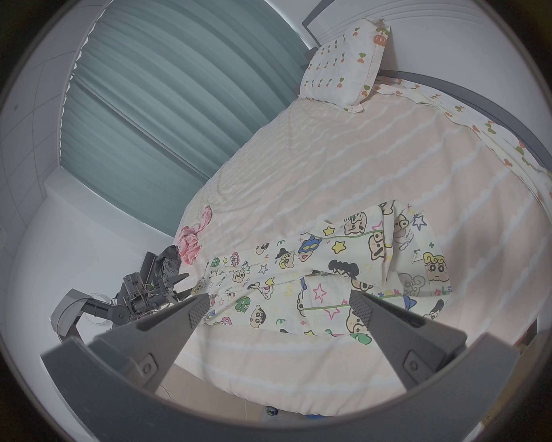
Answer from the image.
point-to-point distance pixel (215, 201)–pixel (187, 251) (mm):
332
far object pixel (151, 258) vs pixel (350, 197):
pixel (151, 258)
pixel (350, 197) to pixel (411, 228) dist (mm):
132
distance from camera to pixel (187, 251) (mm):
720
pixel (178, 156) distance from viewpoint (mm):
1404
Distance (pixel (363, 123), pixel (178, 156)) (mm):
1770
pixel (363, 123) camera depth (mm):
359
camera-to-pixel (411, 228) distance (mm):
183
